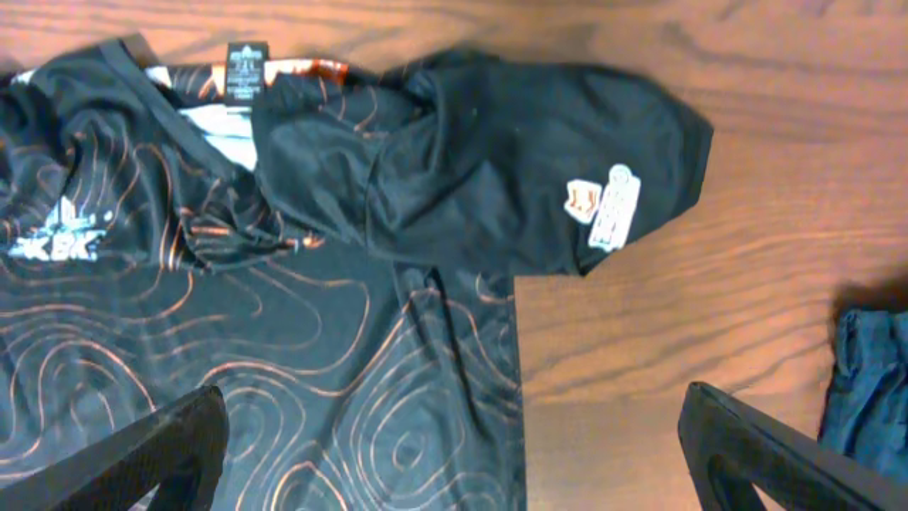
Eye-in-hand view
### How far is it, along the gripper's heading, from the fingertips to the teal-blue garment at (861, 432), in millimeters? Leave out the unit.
179

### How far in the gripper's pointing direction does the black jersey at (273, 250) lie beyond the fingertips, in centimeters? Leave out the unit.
24.3

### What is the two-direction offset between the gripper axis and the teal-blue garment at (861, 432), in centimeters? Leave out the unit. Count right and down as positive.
[29.9, 18.6]

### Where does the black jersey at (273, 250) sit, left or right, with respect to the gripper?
left

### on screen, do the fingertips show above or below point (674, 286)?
below

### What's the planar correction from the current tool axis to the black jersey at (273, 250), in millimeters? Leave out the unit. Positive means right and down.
[-135, 70]

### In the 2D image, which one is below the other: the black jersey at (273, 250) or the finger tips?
the finger tips

